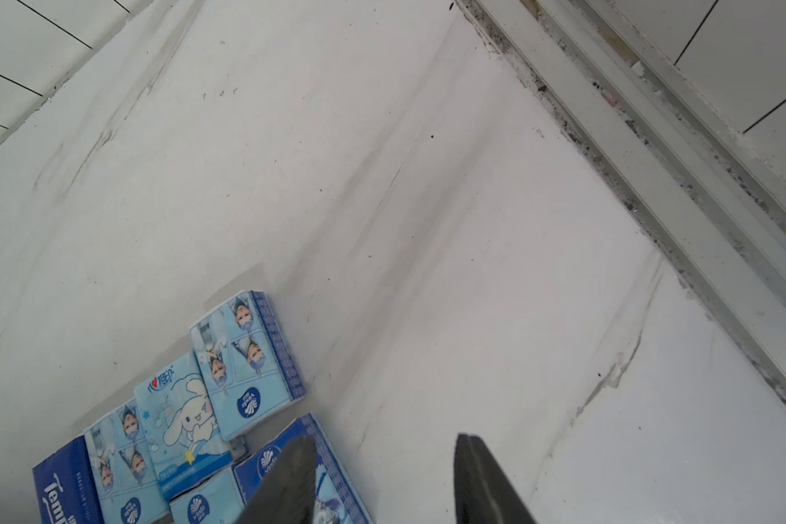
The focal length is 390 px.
Give me the side offset to the blue packet near 250,374, measured from the fingertips. Use cm.
left 8.4 cm

Along the gripper frame's vertical axis, how far is the light-blue packet near 126,486 from where the gripper points? Use cm.
down 16.3 cm

what's the forward distance to the blue packet near 250,374 from the fingertips along the gripper's pointing direction
Use cm.
11.8 cm

Would the light-blue packet near 126,486 remain out ahead of the end effector after it moves 6 cm forward?
yes

